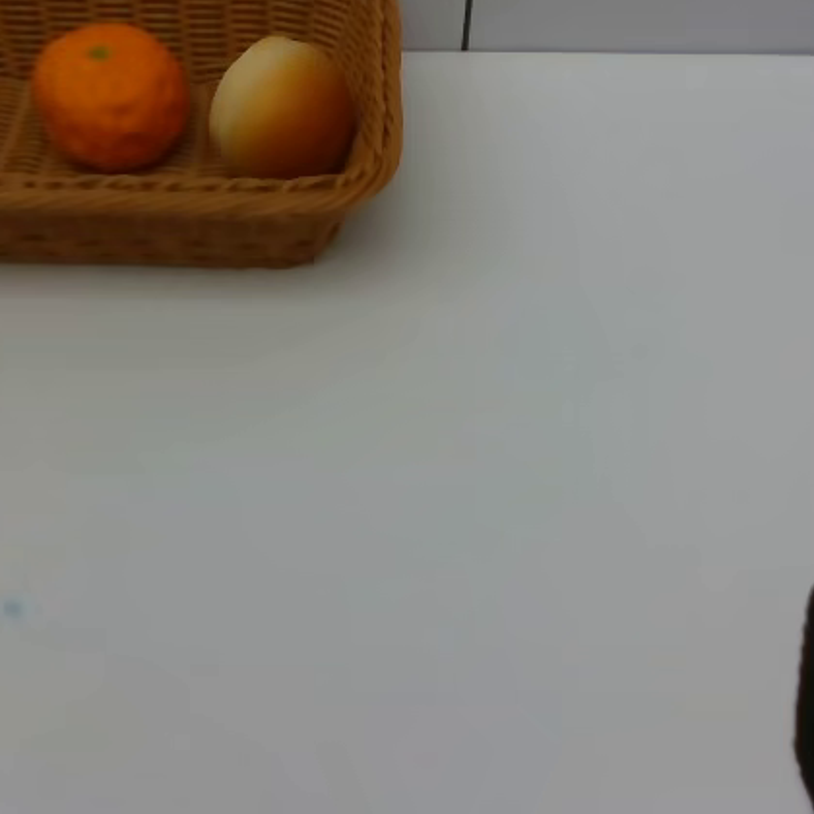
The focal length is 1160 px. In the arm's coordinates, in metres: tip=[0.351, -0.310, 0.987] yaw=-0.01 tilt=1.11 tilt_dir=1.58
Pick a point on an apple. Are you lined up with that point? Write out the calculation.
Apple: at (280, 105)
Spot straight below the gripper: below the picture
Offset right in the picture: about -0.025 m
Offset up in the picture: about 0.375 m
Picture right, in the arm's axes = (cos(yaw), sin(yaw)) = (cos(-0.01), sin(-0.01)) = (1.000, -0.010)
Picture up, in the arm's axes = (-sin(yaw), cos(yaw)) = (0.010, 1.000)
Move = offset right * picture right + offset up * picture up = -0.025 * (1.000, -0.010) + 0.375 * (0.010, 1.000) = (-0.021, 0.375) m
Target = tip + move = (0.351, -0.310) + (-0.021, 0.375) = (0.330, 0.065) m
Distance to move = sqrt((-0.021)^2 + 0.375^2) = 0.376 m
Lined up (within 0.02 m)? 0.376 >= 0.02, so no
